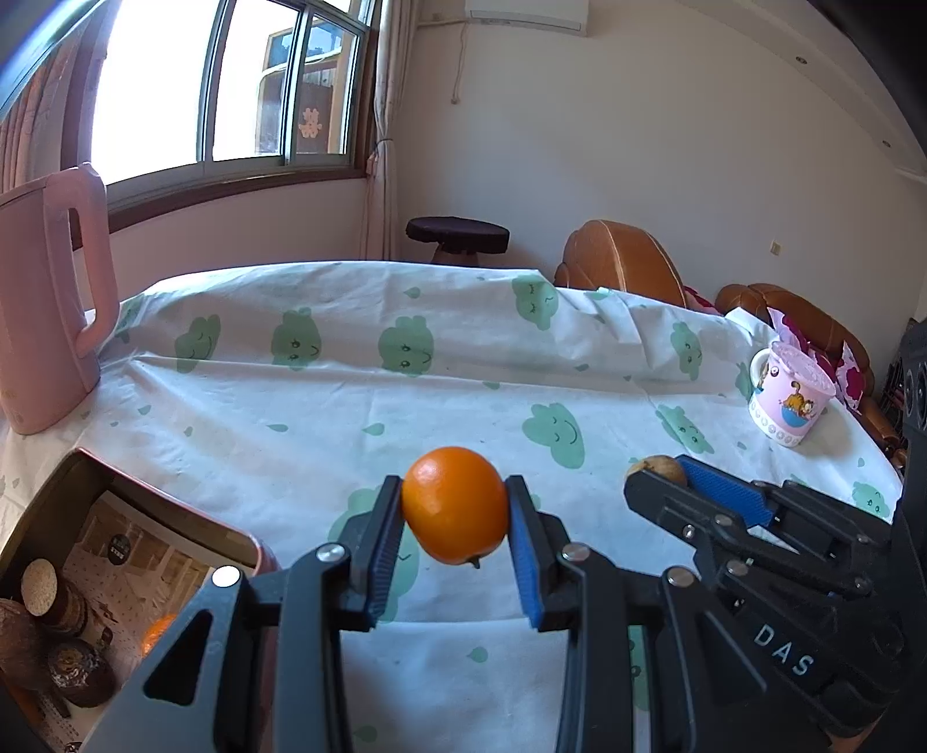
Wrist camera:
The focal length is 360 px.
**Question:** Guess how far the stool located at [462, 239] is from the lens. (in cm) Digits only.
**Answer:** 176.9

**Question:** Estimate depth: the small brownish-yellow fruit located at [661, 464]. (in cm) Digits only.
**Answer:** 13.0

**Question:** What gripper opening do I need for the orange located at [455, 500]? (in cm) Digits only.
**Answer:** 3.6

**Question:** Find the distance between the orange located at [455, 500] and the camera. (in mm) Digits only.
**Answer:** 100

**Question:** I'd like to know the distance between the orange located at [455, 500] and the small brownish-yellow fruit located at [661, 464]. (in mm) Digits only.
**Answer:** 93

